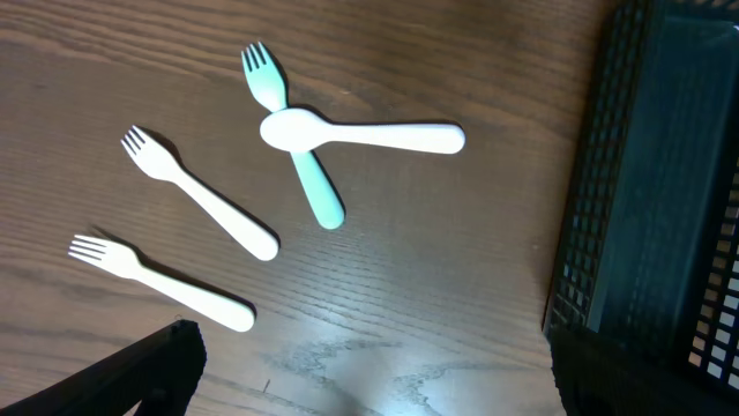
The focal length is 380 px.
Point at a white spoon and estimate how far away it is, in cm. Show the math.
Pixel: (296, 131)
Endpoints: (260, 130), (463, 131)
Size in the image = sqrt((463 - 260)^2 + (131 - 130)^2) = 203 px
True size ≈ 15.9 cm
Depth = focal length * true size / size in the image = 380 * 15.9 / 203 = 29.8 cm
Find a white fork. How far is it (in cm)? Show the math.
Pixel: (150, 155)
Endpoints: (124, 136), (274, 256)
Size in the image = sqrt((274 - 124)^2 + (256 - 136)^2) = 192 px
True size ≈ 15.9 cm
Depth = focal length * true size / size in the image = 380 * 15.9 / 192 = 31.5 cm
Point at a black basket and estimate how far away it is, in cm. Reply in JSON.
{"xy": [644, 281], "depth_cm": 28.7}
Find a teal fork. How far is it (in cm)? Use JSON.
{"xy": [266, 81], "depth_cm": 29.2}
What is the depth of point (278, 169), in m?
0.304
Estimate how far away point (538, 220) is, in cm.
29.6
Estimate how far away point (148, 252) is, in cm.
31.5
